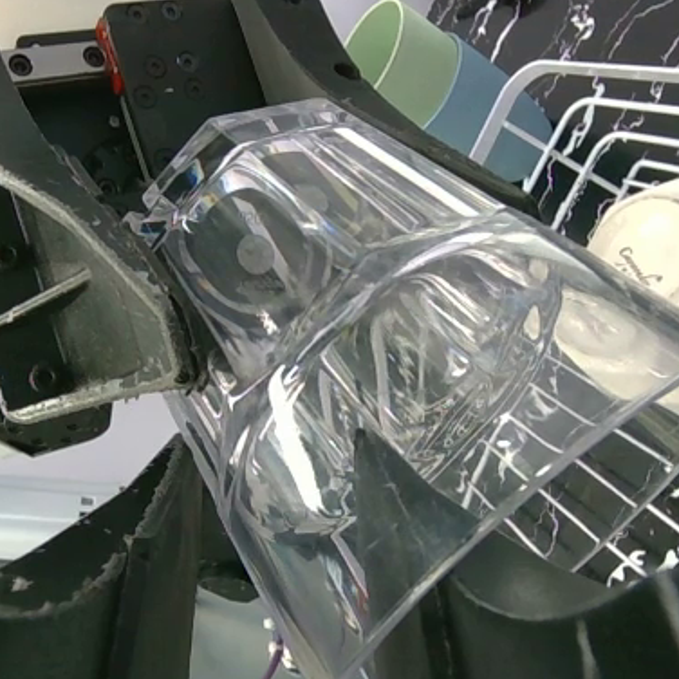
Q: If a conveyor moved the blue cup at 477,83 sideways until it reached the gripper, would it carry the blue cup at 477,83 left or right in the camera image?
A: Left.
Q: Sorting the image centre and the blue cup at 477,83 by x ascending, which comes first, the object or the centre?
A: The centre.
